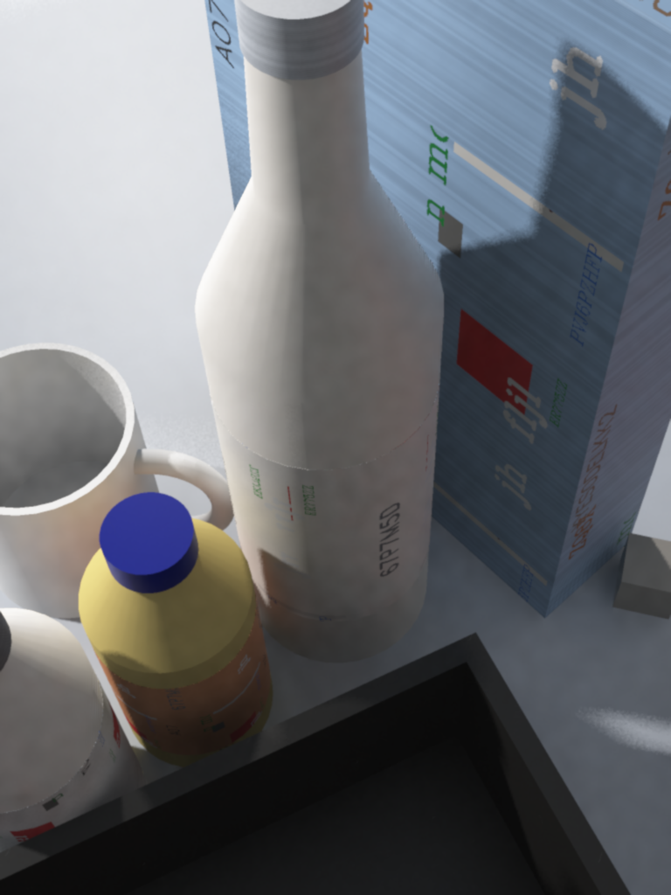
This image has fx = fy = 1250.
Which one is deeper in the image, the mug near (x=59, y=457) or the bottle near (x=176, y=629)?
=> the mug
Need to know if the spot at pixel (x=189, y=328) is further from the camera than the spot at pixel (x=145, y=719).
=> yes
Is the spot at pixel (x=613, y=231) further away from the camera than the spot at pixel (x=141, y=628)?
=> no
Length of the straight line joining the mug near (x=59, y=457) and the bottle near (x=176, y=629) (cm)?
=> 18.1 centimetres
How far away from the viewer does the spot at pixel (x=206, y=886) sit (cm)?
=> 46.5 centimetres
